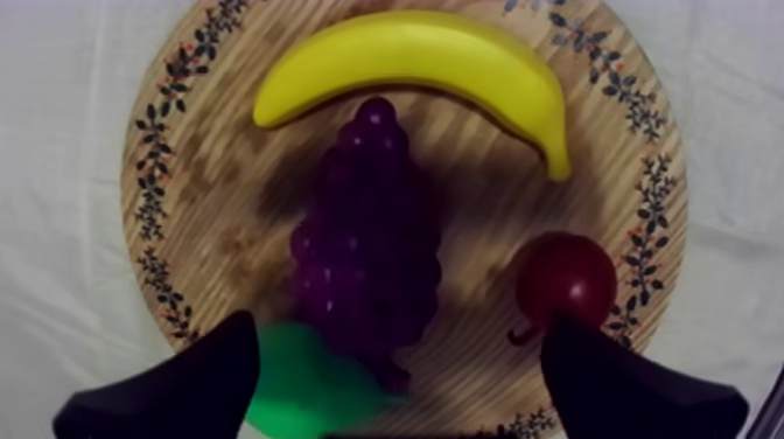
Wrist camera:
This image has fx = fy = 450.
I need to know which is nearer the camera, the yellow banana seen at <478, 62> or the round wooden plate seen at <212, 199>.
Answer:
The yellow banana
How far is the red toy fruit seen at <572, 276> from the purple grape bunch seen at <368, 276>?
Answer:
9.0 centimeters
